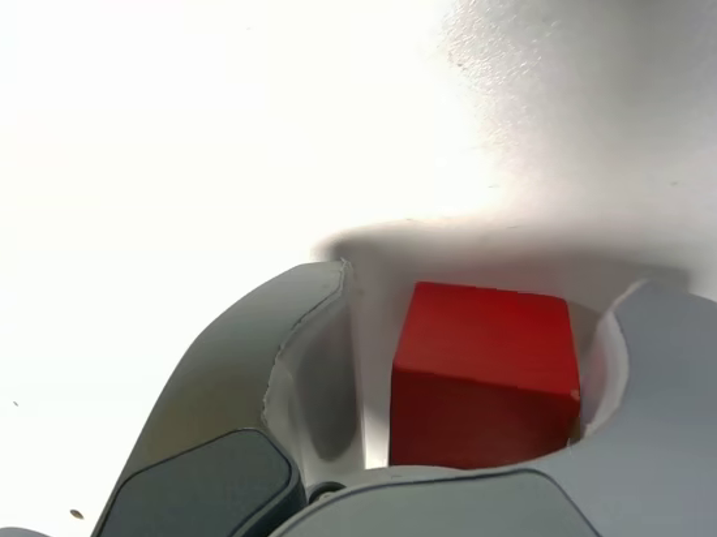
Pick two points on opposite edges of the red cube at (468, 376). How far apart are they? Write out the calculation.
True span ≈ 3.9 cm
Endpoints: (393, 372), (578, 383)
Span in the image = √((578 − 393)² + (383 − 372)²) = 185 px
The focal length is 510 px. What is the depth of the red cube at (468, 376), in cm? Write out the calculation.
Depth = focal length × true span ÷ span in the image = 510 × 3.9 ÷ 185 = 10.8 cm
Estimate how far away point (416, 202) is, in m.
0.131
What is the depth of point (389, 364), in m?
0.165
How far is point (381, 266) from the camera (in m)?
0.145
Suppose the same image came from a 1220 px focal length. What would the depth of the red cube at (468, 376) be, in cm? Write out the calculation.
Depth = focal length × true span ÷ span in the image = 1220 × 3.9 ÷ 185 = 25.7 cm
